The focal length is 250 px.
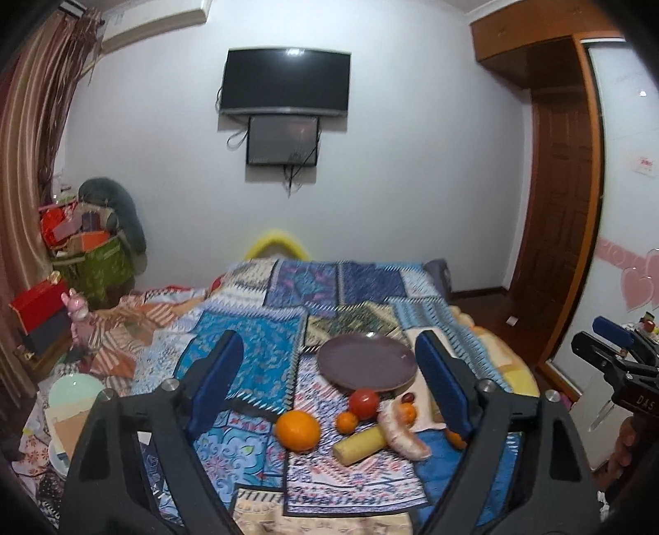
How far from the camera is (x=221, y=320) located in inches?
21.22

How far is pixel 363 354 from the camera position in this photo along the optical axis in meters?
0.49

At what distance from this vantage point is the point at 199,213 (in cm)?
134.4

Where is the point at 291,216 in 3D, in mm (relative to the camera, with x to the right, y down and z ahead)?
(-234, -288, 1471)

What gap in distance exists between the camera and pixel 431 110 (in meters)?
1.38

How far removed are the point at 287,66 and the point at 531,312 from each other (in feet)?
8.42

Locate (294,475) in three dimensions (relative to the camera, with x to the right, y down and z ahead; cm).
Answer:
(-4.5, 25.5, 22.7)

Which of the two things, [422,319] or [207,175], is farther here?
[207,175]

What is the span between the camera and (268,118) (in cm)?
118.1

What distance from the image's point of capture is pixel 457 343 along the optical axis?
0.51 metres

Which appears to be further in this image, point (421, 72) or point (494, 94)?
point (494, 94)

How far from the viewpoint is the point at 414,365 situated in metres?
0.43

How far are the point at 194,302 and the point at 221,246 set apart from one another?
70.9 centimetres

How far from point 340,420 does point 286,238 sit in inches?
50.08

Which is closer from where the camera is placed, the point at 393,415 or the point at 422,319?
the point at 393,415

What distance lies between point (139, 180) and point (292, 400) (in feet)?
5.16

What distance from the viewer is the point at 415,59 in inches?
48.34

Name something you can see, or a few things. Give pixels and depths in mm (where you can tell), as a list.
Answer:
- patchwork cloth (263, 362): 435 mm
- pale green bowl (75, 393)
- TV (286, 80): 1120 mm
- pomelo wedge (401, 429): 274 mm
- wooden door (556, 230)
- empty purple plate (367, 367): 449 mm
